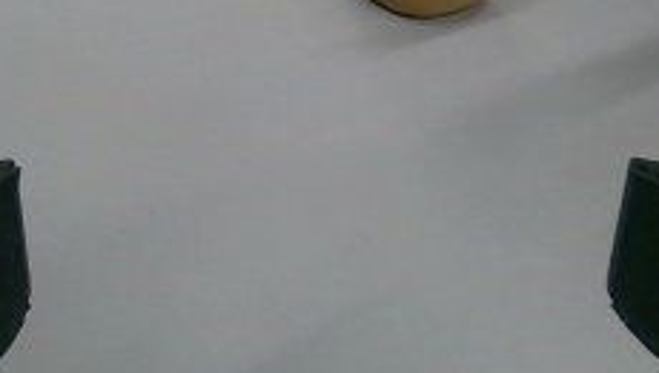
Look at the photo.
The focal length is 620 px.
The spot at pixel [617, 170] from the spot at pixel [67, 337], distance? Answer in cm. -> It comes to 22.0 cm.
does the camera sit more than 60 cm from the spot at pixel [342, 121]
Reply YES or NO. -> NO
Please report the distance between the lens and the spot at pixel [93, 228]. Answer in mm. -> Approximately 194 mm.
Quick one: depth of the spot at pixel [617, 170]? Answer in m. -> Depth: 0.268 m.
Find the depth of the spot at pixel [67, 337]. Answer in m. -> Somewhere near 0.166 m.
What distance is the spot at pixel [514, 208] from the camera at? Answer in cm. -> The camera is 23.9 cm from the spot at pixel [514, 208].
